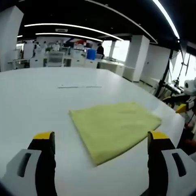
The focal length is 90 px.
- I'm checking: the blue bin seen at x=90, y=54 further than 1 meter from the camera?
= Yep
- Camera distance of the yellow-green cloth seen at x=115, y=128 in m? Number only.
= 0.28
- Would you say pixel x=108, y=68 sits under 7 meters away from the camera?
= Yep
